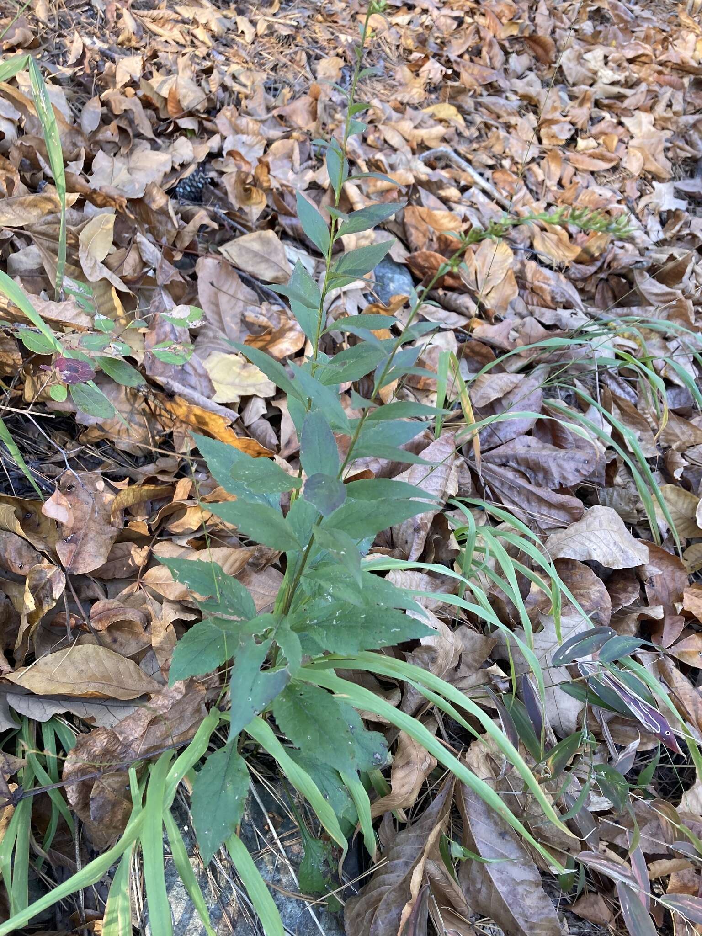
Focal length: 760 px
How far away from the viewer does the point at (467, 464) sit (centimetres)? roughly 71.5 centimeters
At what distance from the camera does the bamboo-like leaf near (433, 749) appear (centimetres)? roughly 46.8 centimeters
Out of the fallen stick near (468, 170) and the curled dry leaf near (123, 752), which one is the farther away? the fallen stick
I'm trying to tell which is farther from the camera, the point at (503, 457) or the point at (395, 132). the point at (395, 132)
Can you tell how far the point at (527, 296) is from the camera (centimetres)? roughly 93.3 centimeters
